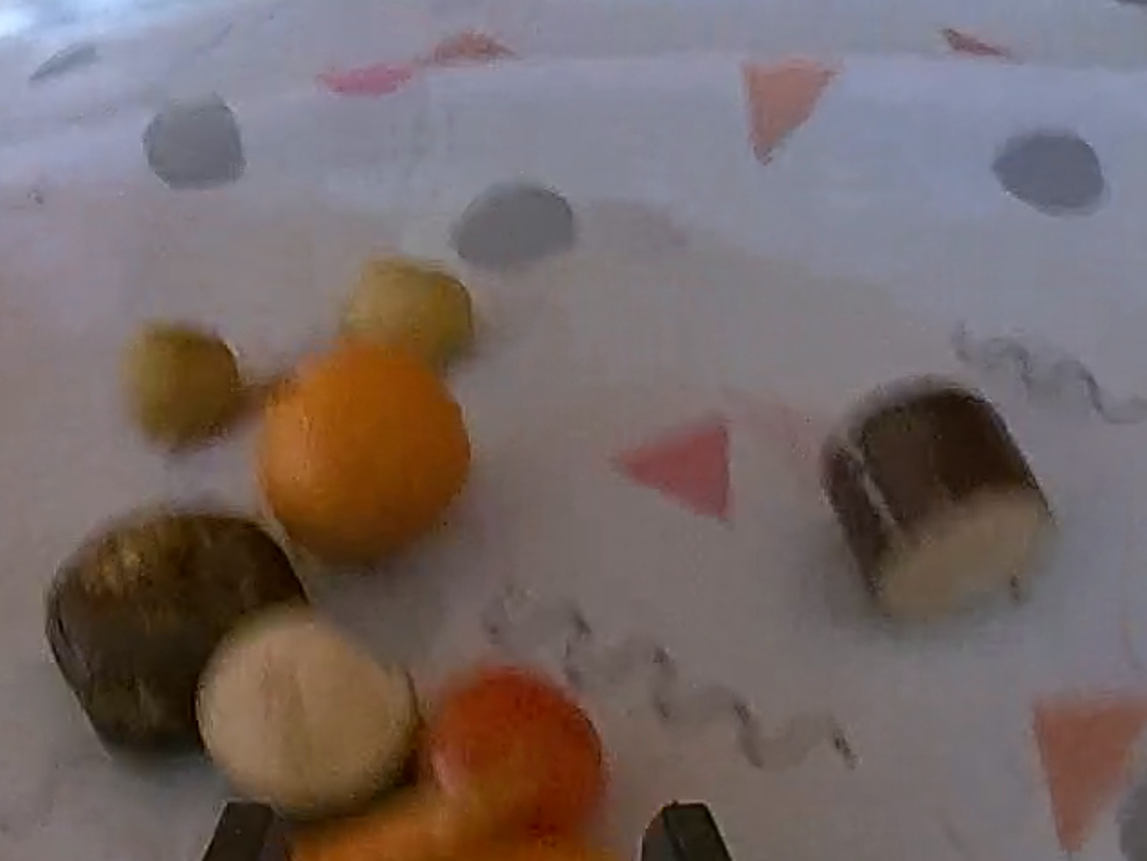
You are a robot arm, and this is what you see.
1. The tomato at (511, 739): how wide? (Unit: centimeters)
Probably around 2.8 cm.
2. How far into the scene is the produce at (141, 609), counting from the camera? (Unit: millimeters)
180 mm.
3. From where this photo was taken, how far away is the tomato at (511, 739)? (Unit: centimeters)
Maybe 15.7 cm.
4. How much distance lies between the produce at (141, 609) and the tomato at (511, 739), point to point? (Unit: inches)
It's about 2.6 in.
